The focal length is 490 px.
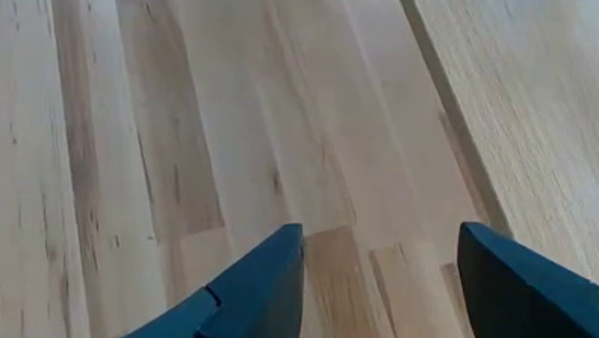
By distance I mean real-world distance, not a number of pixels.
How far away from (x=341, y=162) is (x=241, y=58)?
112mm

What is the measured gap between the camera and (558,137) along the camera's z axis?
0.213 metres

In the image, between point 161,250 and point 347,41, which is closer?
point 161,250

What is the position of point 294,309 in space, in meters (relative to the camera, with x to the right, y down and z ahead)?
(-0.001, 0.025, 0.090)

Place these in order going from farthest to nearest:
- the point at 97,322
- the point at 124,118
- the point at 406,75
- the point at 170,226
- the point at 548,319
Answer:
the point at 406,75, the point at 124,118, the point at 170,226, the point at 97,322, the point at 548,319

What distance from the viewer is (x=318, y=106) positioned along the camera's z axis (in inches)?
14.61

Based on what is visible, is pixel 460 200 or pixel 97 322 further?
pixel 460 200

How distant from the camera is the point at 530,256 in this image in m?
0.084

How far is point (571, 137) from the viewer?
214mm

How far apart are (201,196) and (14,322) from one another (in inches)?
4.95

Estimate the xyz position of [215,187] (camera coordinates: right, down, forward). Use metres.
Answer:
(-0.056, 0.012, 0.338)

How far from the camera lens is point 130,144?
34.2 centimetres

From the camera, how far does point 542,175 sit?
0.204 meters

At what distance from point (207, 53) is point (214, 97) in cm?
3.8

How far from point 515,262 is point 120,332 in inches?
10.62

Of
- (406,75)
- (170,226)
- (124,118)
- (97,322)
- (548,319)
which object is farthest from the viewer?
(406,75)

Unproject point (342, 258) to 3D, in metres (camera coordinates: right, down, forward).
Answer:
(0.030, 0.060, 0.329)

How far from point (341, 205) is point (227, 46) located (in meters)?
0.151

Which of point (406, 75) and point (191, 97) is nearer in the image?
point (191, 97)

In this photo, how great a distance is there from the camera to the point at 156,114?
0.353 meters

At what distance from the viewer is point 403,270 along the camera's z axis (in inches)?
13.05

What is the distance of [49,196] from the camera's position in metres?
0.323

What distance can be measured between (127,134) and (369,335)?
210 mm
